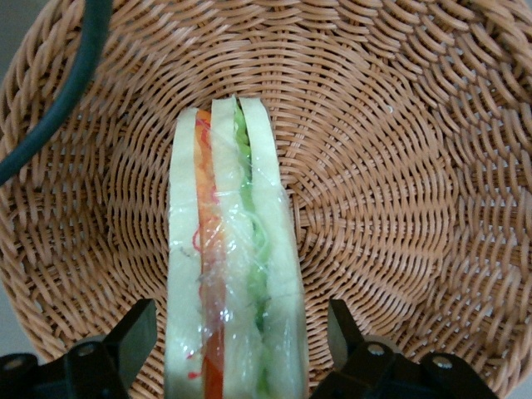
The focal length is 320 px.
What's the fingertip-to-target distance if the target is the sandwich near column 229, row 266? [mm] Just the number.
52
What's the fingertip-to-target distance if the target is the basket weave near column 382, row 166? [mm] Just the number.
109
